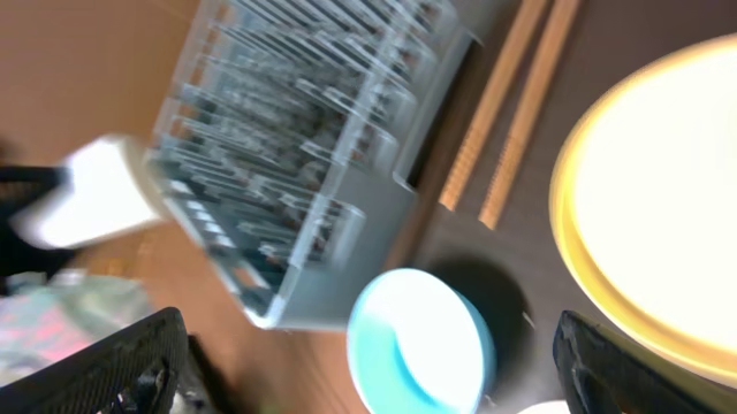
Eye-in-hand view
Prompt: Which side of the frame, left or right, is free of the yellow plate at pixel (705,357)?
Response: left

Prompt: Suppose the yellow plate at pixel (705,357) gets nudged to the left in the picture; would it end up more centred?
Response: yes

